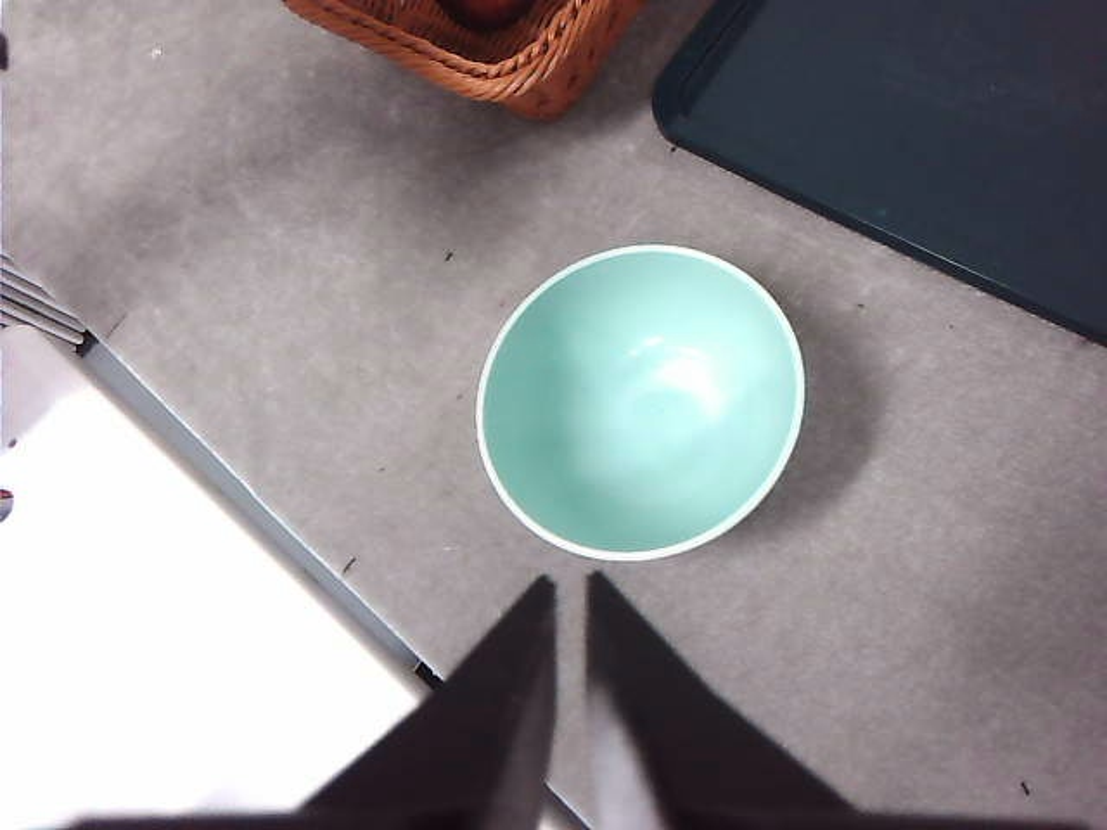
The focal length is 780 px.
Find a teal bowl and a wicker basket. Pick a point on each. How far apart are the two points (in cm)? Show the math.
Teal bowl: pixel (640, 398), depth ≈ 33.7 cm
Wicker basket: pixel (537, 64), depth ≈ 33.4 cm
Gap in the image plane ≈ 14.9 cm
Depth gap = 33.7 − 33.4 = 0.3 cm
Distance = √(gap in the image plane² + depth gap²) = √(14.9² + 0.3²) = 14.9 cm
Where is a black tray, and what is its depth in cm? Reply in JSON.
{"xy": [940, 125], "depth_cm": 32.9}
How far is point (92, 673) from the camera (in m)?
0.382
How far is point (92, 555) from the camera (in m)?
0.406
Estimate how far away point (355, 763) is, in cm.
7.4
